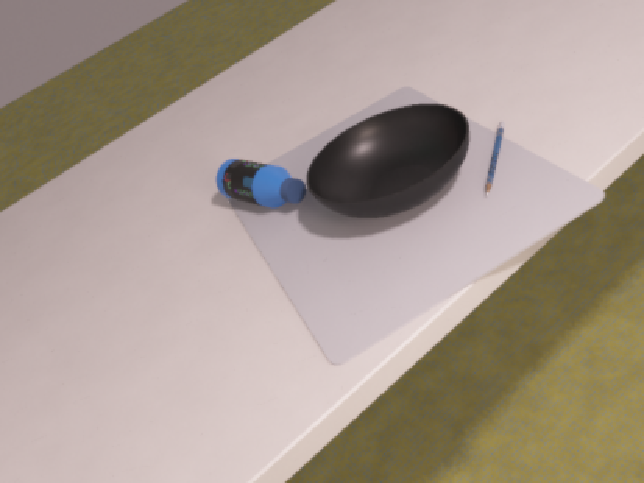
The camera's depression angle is 32°.
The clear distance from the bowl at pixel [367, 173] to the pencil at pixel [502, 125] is 2.9 centimetres.
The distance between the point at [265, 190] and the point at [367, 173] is 12.4 centimetres.
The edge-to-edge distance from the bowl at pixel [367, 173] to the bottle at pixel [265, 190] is 2.6 centimetres.
